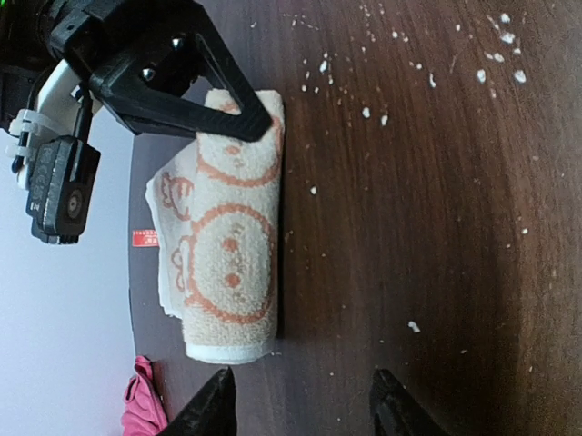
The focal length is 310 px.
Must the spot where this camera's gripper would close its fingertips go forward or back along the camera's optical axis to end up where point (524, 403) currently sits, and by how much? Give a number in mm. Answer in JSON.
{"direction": "back", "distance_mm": 30}

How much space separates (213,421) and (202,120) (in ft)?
0.39

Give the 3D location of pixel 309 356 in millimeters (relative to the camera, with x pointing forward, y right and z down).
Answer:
(135, 5, 61)

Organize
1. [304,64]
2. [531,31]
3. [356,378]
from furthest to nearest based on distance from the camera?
[304,64] → [356,378] → [531,31]

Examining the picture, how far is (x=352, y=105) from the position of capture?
0.394 feet

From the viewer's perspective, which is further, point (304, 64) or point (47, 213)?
point (304, 64)

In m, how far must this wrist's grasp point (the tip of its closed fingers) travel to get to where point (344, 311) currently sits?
0.04

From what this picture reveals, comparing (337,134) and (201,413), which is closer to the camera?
(201,413)

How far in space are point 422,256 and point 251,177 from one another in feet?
0.27

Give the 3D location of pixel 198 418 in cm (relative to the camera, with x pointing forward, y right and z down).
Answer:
(6.3, -2.5, 4.7)

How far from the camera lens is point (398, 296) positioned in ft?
0.33

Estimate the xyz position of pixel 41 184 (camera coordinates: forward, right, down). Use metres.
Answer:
(0.108, -0.122, -0.020)

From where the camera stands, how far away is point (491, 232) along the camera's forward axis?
0.256 ft

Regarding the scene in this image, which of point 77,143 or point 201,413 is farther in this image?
point 77,143

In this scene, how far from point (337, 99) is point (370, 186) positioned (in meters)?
0.04

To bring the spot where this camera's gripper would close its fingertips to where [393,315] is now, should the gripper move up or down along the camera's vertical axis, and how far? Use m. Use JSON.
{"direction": "up", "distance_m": 0.021}

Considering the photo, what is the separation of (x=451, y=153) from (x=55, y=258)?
1.947 ft

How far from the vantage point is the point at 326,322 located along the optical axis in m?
0.13

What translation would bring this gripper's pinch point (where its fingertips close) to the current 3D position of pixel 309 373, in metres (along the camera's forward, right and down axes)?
(0.041, 0.004, 0.016)

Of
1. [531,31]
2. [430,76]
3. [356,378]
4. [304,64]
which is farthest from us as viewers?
[304,64]

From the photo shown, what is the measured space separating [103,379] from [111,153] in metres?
0.43

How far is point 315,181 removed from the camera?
0.448 feet

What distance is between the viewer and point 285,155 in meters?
0.15

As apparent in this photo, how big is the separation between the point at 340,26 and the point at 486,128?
3.53 inches

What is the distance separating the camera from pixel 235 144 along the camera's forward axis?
137 mm

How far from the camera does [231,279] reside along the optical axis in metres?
0.12

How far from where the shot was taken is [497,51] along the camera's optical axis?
73 millimetres
